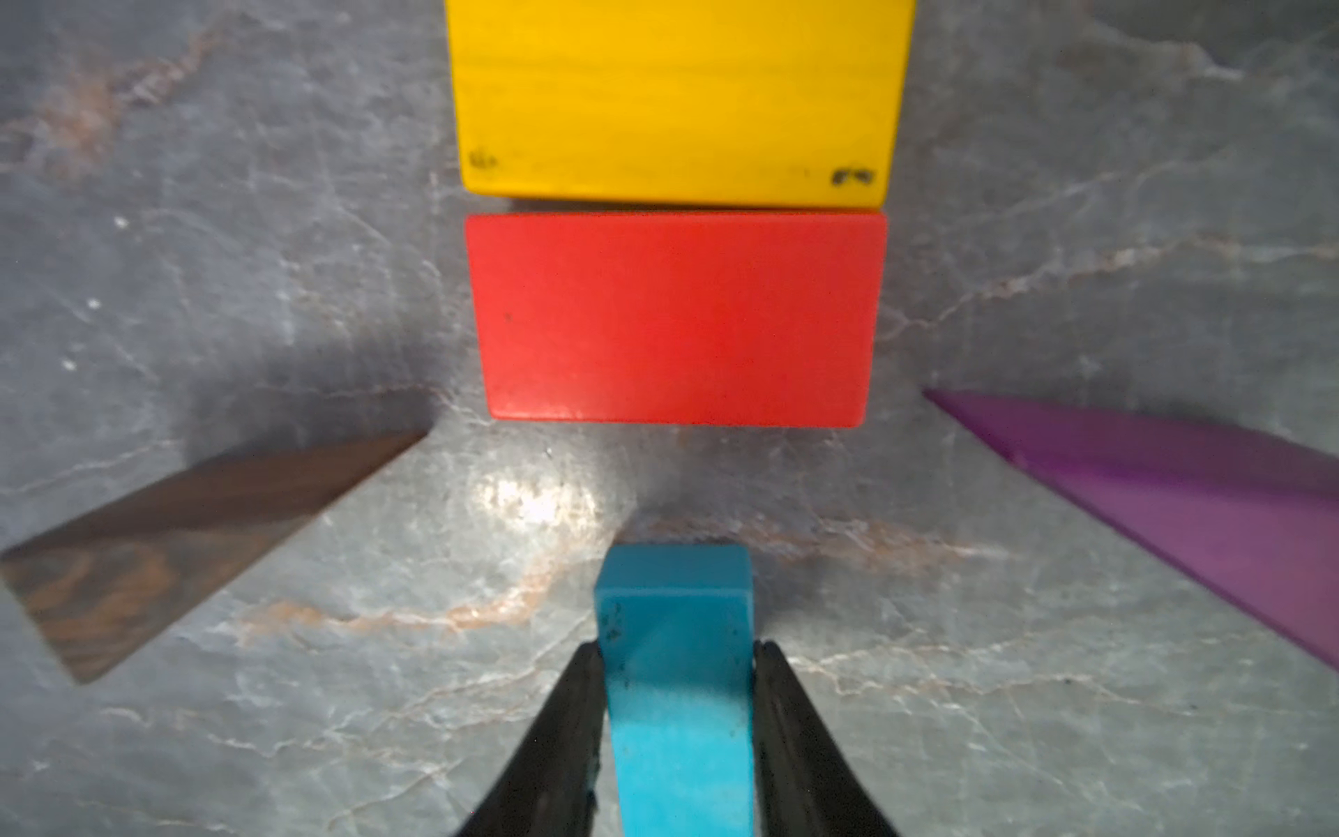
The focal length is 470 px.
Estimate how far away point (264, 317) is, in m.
0.090
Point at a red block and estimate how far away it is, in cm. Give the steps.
Pixel: (667, 318)
Edge pixels: (475, 315), (874, 320)
Span in the image = sqrt((874 - 475)**2 + (320 - 315)**2) = 399 px
Actual span ~ 6.0 cm
Depth = focal length * actual span / span in the image = 470 * 6.0 / 399 = 7.1 cm
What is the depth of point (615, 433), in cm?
9.3
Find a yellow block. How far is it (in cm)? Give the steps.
Pixel: (621, 100)
Edge pixels: (455, 103), (899, 103)
Span in the image = 899 - 455 = 444 px
Actual span ~ 6.0 cm
Depth = focal length * actual span / span in the image = 470 * 6.0 / 444 = 6.4 cm
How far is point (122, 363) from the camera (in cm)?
9.5
